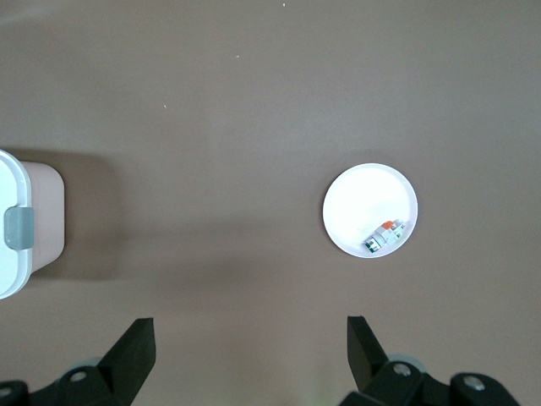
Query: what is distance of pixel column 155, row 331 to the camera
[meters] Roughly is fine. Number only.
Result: 0.67
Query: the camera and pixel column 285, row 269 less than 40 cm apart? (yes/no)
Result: no
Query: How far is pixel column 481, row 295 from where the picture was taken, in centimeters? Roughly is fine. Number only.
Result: 67
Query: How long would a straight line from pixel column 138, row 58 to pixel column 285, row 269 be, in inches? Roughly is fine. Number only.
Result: 20
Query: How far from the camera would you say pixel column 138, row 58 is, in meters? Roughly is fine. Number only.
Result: 0.62
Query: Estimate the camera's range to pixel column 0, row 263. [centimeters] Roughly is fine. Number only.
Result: 50
